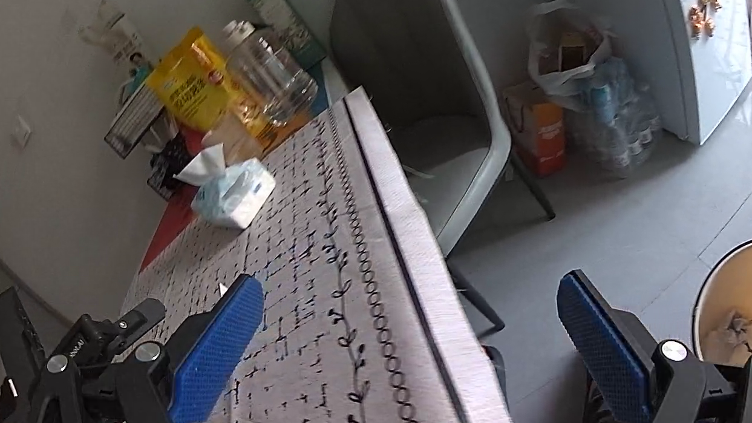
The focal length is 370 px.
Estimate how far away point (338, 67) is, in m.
1.046
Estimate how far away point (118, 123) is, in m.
0.822
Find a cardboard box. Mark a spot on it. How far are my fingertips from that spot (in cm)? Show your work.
Where the fingertips would meet: pixel (411, 271), depth ≈ 12.9 cm
Cardboard box: pixel (534, 117), depth ≈ 110.3 cm
Ahead = object depth − fingertip depth = 110.3 − 12.9 = 97.4 cm
Right of the fingertips ≈ 39.0 cm
Down from the fingertips ≈ -19.4 cm
Straight-line distance = √(ahead² + right² + down²) = √(97.4² + 39.0² + (-19.4)²) = 106.7 cm
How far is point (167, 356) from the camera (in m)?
0.067
